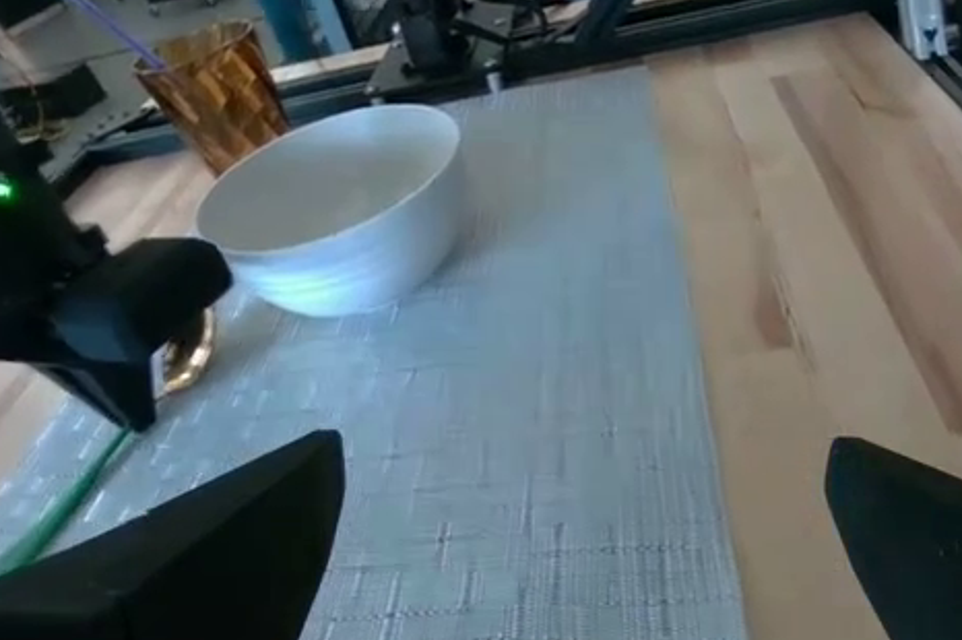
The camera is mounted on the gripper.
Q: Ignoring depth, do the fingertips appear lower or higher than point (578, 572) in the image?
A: The fingertips are higher in the image.
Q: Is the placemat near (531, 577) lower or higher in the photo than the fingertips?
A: The placemat near (531, 577) is lower in the photo.
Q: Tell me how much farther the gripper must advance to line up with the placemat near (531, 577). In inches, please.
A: The placemat near (531, 577): 4.4in.
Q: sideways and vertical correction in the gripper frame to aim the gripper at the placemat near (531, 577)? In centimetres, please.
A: Go 1.4cm left and 10.9cm down.
